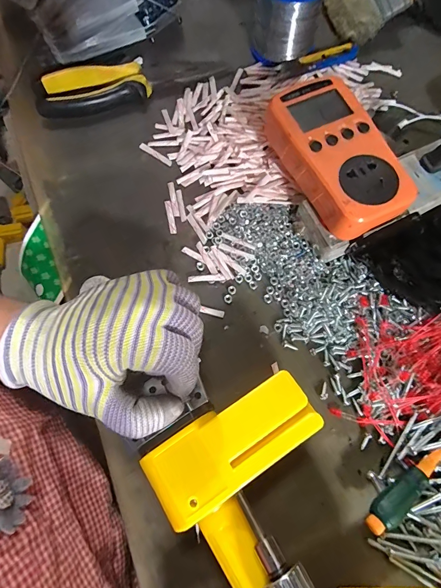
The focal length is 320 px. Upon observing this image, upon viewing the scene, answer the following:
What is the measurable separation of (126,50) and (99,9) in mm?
41

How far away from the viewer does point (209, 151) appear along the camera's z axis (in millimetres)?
306

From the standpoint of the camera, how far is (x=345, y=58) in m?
0.332

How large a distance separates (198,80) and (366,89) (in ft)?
0.563

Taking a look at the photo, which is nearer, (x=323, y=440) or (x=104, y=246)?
(x=323, y=440)

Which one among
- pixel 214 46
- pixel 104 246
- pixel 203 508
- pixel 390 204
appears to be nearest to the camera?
pixel 203 508

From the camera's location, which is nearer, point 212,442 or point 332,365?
point 212,442

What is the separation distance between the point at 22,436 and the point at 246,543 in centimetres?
15.6

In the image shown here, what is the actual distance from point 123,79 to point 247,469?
353mm

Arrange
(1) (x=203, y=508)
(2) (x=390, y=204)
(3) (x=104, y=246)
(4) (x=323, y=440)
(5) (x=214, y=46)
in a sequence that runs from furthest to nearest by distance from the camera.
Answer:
(5) (x=214, y=46) > (3) (x=104, y=246) > (4) (x=323, y=440) > (2) (x=390, y=204) > (1) (x=203, y=508)

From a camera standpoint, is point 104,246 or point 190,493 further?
point 104,246

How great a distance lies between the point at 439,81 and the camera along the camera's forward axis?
0.335 meters

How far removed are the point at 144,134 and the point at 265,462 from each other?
0.303 meters

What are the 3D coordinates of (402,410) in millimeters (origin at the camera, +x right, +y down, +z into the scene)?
(140, 90, 246)

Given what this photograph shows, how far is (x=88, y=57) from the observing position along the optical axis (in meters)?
0.331

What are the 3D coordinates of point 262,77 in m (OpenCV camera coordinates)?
(0.044, -0.226, 0.333)

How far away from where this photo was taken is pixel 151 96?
1.045 ft

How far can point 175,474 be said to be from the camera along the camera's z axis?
0.637 feet

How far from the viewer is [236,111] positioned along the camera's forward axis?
0.313 m

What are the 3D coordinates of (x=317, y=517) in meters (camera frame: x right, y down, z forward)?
(0.070, 0.161, 0.230)

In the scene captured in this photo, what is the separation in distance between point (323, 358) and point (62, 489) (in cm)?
21.4

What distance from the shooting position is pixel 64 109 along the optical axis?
12.16 inches

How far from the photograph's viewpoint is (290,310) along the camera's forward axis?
26.9 cm
